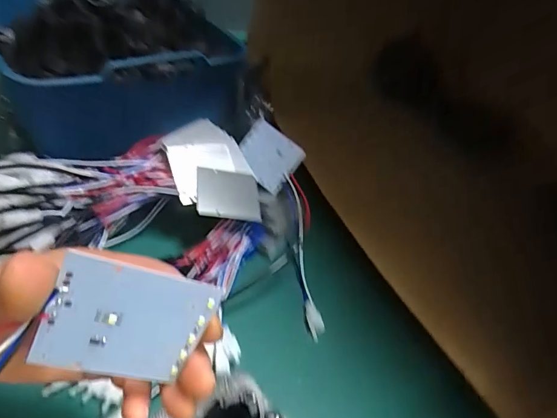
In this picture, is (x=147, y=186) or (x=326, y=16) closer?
(x=147, y=186)

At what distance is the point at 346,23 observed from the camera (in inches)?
23.64

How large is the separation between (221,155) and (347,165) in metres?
0.291

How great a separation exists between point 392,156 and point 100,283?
1.925 feet

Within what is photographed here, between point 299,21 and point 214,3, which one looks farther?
point 299,21

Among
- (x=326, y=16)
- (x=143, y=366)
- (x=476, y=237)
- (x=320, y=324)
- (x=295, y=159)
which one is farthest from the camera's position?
(x=476, y=237)

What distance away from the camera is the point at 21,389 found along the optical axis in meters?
0.311

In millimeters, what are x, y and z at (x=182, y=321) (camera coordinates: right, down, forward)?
(-45, 53, 196)

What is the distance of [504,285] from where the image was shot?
77.2cm

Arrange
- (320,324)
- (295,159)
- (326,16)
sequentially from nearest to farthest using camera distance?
(320,324) → (295,159) → (326,16)

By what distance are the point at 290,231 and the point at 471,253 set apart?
0.422 metres

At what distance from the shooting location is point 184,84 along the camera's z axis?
513 mm

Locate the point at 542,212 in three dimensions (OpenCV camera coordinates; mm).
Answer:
(448, 7, 729)

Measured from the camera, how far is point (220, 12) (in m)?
0.528

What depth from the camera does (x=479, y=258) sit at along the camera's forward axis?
0.754m

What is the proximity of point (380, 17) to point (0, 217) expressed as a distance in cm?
56.0

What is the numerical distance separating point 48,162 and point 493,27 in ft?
2.694

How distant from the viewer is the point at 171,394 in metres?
0.207

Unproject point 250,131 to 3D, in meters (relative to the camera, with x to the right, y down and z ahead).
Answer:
(-0.034, -0.093, 0.505)

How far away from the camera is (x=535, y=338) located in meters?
0.778

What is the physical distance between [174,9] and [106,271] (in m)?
0.549

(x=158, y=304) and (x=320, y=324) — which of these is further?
(x=320, y=324)

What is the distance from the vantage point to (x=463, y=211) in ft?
2.328
